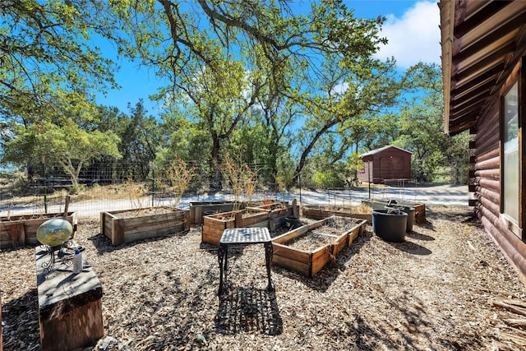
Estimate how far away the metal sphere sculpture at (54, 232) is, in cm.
217.6
